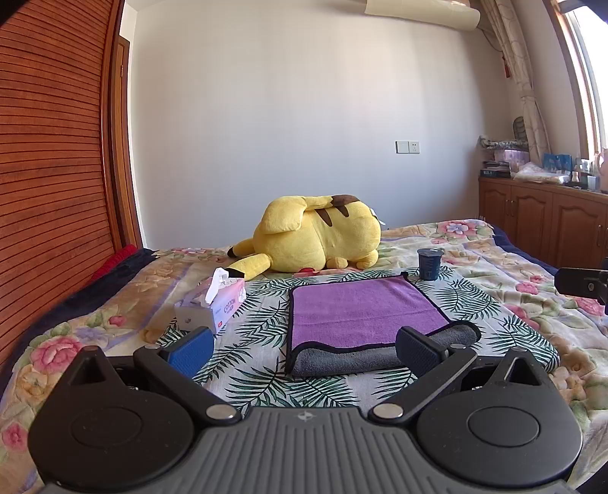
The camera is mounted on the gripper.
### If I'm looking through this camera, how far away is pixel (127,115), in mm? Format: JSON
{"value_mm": 1499}

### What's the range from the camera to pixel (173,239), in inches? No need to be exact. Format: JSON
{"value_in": 73}

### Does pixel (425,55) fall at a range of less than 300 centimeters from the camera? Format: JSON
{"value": true}

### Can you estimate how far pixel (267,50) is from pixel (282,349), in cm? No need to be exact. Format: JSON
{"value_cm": 187}

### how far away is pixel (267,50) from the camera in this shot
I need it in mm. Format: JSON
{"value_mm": 1464}

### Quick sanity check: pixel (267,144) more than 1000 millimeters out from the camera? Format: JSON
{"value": true}

